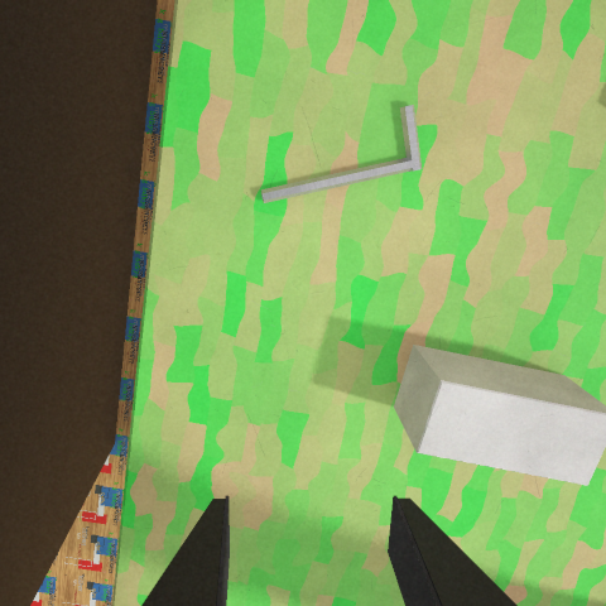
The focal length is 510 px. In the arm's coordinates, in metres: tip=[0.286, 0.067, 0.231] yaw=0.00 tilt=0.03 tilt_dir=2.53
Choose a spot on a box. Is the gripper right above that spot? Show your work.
Box: at (501, 415)
Spot straight below the gripper: (282, 287)
Gap right in the image ≈ 0.113 m
Gap up in the image ≈ -0.053 m
Image right, in the arm's axes = (cos(yaw), sin(yaw)) = (cos(0.00), sin(0.00)) = (1.000, 0.000)
Image up, in the arm's axes = (-sin(yaw), cos(yaw)) = (0.000, 1.000)
Move = gap right × image right + gap up × image up = 0.113 × (1.000, 0.000) + (-0.053) × (0.000, 1.000) = (0.113, -0.053) m
Target = tip + move = (0.286, 0.067) + (0.113, -0.053) = (0.399, 0.014) m
Distance to move = √(0.113² + (-0.053)²) = 0.125 m
Lined up (within 0.02 m)? 0.125 ≥ 0.02, so no
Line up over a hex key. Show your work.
Hex key: at (359, 173)
Spot straight below the gripper: (282, 287)
Gap right in the image ≈ 0.040 m
Gap up in the image ≈ 0.065 m
Image right, in the arm's axes = (cos(yaw), sin(yaw)) = (cos(0.00), sin(0.00)) = (1.000, 0.000)
Image up, in the arm's axes = (-sin(yaw), cos(yaw)) = (0.000, 1.000)
Move = gap right × image right + gap up × image up = 0.040 × (1.000, 0.000) + 0.065 × (0.000, 1.000) = (0.040, 0.065) m
Target = tip + move = (0.286, 0.067) + (0.040, 0.065) = (0.326, 0.132) m
Distance to move = √(0.040² + 0.065²) = 0.076 m
Lined up before the move (within 0.02 m)? 0.076 ≥ 0.02, so no
